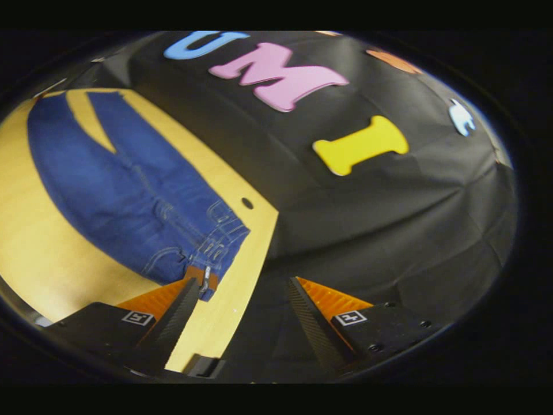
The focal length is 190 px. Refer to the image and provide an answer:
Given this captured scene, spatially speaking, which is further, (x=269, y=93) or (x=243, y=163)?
(x=243, y=163)

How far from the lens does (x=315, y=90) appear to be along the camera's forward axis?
16.44 inches

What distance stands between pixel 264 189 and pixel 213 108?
0.380 meters

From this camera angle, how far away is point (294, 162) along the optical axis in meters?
0.581

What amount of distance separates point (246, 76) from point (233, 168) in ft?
1.232

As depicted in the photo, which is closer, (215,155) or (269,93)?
(269,93)

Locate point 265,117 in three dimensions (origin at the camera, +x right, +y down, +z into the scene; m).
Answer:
(-0.021, -0.313, 0.507)

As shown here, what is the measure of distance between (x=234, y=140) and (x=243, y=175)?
15.0 centimetres

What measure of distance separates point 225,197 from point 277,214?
0.260m

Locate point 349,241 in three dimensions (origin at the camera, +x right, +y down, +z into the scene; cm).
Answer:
(29.3, 14.9, 67.9)

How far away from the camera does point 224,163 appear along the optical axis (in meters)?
0.636

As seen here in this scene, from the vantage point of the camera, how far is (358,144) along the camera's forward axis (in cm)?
49.1

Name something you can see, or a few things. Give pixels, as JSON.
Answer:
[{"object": "waistband", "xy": [213, 254]}]

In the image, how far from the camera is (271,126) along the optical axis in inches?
20.54

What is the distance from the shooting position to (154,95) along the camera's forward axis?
0.467 metres

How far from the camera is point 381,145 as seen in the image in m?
0.471

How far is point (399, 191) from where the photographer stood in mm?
532
